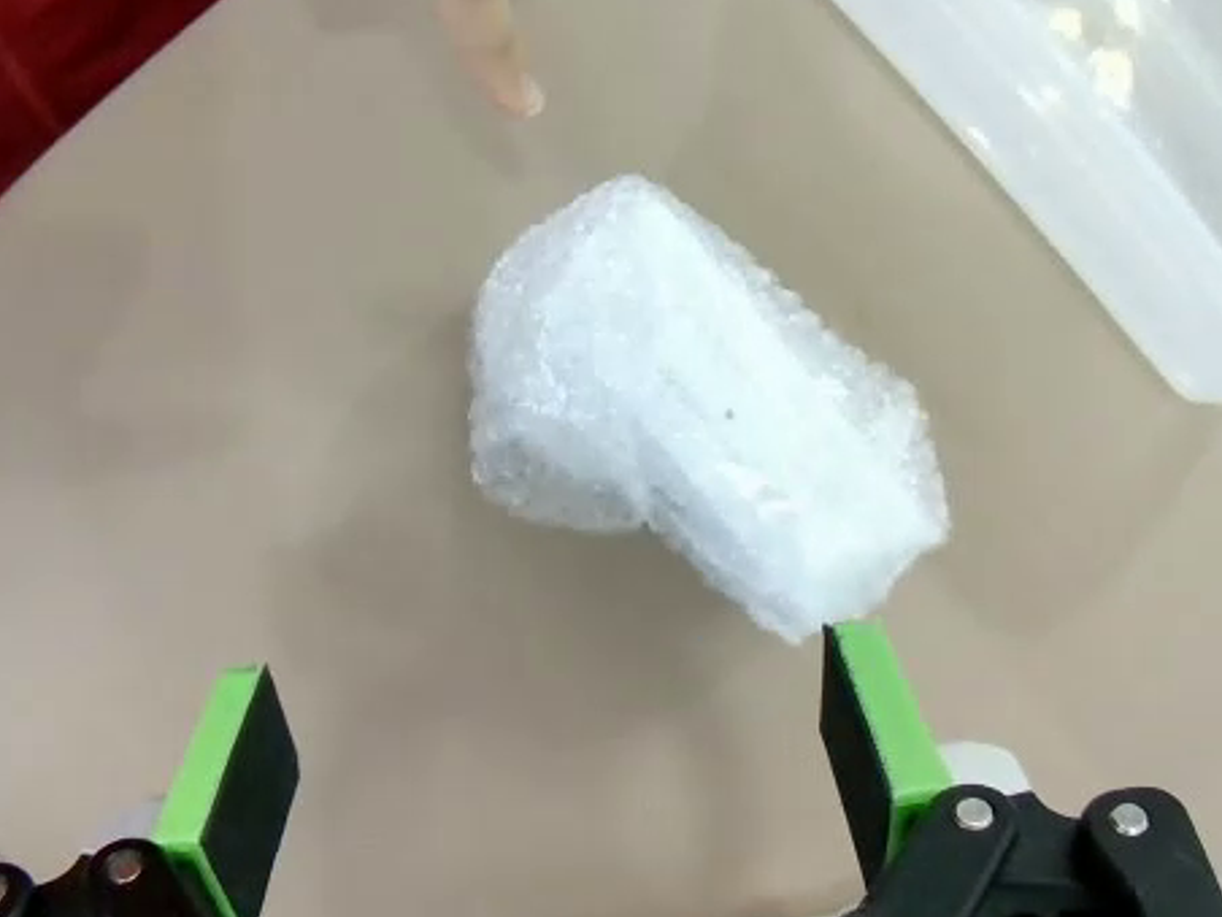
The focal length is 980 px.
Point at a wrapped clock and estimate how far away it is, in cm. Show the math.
Pixel: (706, 404)
Edges: (491, 271), (887, 594)
Size in pixels = √((887 − 491)² + (594 − 271)²) = 511 px
True size ≈ 14.8 cm
Distance from the camera = focal length × true size ÷ size in pixels = 980 × 14.8 ÷ 511 = 28.4 cm
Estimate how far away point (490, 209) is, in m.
0.349
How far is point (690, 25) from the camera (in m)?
0.363
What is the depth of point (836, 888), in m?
0.326
